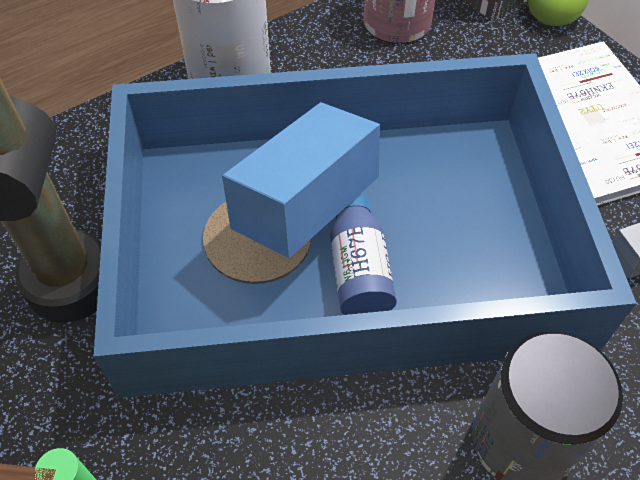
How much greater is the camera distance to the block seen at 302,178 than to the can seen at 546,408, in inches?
About 4.1 inches
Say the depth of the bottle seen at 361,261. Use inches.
About 22.3 inches
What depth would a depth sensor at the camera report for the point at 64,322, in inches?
About 23.0 inches
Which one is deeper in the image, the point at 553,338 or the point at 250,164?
The point at 250,164
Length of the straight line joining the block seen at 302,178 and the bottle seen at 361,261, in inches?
About 3.2 inches
